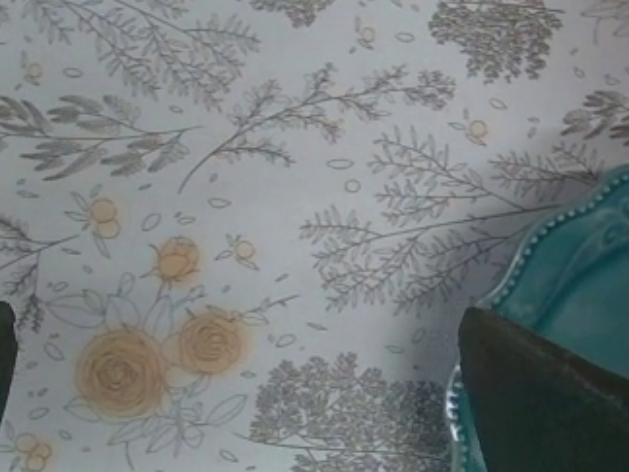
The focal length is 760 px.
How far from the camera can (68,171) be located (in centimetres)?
32.2

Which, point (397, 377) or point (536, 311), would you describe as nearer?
point (536, 311)

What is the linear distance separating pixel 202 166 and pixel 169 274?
0.050 metres

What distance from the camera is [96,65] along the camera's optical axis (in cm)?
32.3

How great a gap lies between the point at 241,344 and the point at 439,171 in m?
0.116

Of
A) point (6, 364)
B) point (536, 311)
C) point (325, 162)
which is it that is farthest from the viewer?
point (325, 162)

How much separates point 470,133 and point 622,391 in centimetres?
25.3

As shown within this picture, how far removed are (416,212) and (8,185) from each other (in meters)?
0.179

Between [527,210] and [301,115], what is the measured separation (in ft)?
0.360

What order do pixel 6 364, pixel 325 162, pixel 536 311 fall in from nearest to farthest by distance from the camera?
pixel 6 364, pixel 536 311, pixel 325 162

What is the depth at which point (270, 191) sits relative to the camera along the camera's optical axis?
13.17 inches

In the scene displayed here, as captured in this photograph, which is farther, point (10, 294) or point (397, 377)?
point (397, 377)

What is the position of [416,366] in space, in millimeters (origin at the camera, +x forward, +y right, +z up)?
(346, 45, -58)

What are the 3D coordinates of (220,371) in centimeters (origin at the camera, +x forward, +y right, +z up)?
(33.4, -4.2, -6.0)

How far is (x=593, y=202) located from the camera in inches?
12.00

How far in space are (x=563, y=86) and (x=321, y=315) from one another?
15.0 centimetres

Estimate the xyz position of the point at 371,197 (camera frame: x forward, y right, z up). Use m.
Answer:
(0.341, 0.025, 0.017)

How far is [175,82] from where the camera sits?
32.8cm

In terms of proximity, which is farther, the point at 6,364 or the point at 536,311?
the point at 536,311

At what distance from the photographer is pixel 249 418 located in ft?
1.102

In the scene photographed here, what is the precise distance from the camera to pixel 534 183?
35.1cm

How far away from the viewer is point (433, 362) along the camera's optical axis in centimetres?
34.7

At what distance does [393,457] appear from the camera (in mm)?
345
